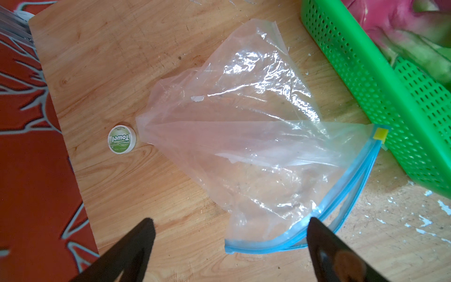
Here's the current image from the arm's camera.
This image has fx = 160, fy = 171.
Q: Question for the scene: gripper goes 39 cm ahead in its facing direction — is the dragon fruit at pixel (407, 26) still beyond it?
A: No
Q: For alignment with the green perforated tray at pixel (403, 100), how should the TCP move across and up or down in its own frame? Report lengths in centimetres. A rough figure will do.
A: Shift 18 cm to the right and 5 cm up.
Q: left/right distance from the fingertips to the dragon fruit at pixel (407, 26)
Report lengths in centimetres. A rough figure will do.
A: Estimate: 23 cm to the right.
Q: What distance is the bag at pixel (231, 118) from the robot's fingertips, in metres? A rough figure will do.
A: Roughly 0.18 m.
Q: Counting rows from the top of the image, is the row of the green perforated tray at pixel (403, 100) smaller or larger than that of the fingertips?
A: The row number is smaller for the green perforated tray at pixel (403, 100).
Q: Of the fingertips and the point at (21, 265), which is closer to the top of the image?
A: The fingertips are nearer the top of the image than the point at (21, 265).
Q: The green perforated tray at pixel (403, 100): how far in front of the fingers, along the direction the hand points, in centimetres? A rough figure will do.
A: That'd be 9 cm.
